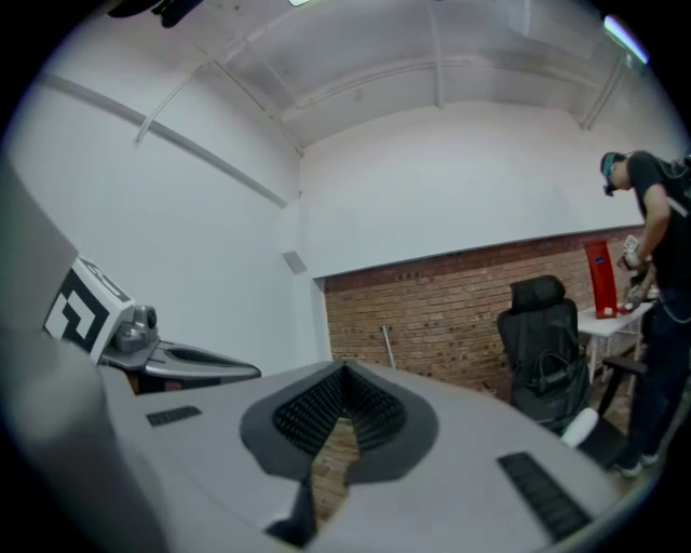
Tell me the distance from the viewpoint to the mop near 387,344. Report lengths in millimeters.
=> 1227
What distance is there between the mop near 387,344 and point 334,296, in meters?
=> 0.628
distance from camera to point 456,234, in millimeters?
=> 1034
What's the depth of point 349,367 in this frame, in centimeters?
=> 10.2
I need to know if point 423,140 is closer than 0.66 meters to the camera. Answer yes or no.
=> No.
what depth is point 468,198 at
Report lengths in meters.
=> 1.014
